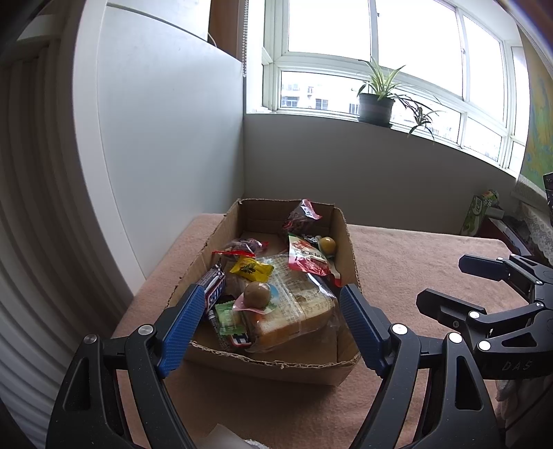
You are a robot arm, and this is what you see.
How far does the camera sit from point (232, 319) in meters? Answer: 0.185 m
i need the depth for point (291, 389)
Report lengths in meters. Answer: 0.151 m
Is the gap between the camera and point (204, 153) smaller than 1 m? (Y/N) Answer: Y
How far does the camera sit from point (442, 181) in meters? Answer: 0.682 m
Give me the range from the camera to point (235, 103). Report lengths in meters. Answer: 0.584 m
